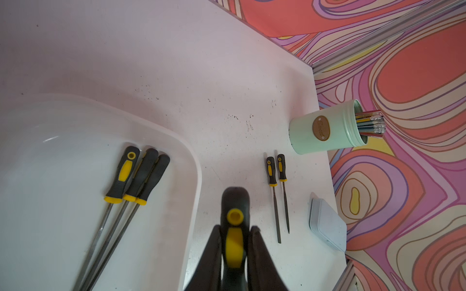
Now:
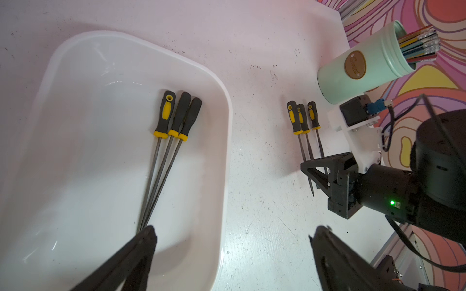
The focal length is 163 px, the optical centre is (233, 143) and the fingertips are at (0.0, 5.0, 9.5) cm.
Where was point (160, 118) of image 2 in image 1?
[116, 179]
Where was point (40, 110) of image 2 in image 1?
out of view
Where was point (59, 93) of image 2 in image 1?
out of view
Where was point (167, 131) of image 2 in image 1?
[122, 195]
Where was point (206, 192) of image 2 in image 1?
[160, 265]
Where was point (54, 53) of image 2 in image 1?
out of view
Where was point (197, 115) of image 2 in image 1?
[162, 175]
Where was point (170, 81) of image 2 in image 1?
[135, 136]
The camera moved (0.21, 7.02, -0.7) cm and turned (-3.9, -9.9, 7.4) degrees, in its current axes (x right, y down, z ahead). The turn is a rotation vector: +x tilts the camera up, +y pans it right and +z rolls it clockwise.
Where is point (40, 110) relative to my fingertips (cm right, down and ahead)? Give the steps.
Match in image 1: out of view, so can't triangulate
Estimated depth: about 12.0 cm
Right of the camera: about -14.3 cm
Down from the camera: about -2.3 cm
From the fingertips = (right, down, depth) - fingertips = (-14.3, -2.3, 12.0) - (0.0, 5.0, 9.5) = (-14.3, -7.3, 2.5) cm
Would the fingertips close on that exact spot? no
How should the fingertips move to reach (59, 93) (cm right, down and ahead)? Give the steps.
Match in image 1: out of view, so can't triangulate
Estimated depth: about 13.8 cm
Right of the camera: about -14.9 cm
Down from the camera: about -3.9 cm
From the fingertips = (right, down, depth) - fingertips = (-14.9, -3.9, 13.8) - (0.0, 5.0, 9.5) = (-14.9, -8.9, 4.3) cm
Would the fingertips close on that exact spot? no
